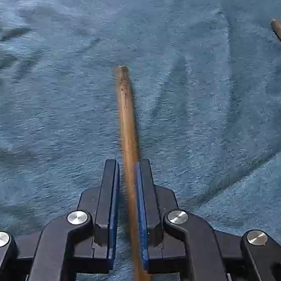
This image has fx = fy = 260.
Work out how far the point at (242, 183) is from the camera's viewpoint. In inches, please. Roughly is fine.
Roughly 6 inches from the viewpoint.
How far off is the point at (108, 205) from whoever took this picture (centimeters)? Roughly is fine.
Approximately 9 centimeters.
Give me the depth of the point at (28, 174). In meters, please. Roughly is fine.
About 0.13 meters.
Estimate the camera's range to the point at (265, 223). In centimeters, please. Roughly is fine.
Somewhere near 15 centimeters.
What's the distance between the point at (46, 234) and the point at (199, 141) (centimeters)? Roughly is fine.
roughly 10 centimeters
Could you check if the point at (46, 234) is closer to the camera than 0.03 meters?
no
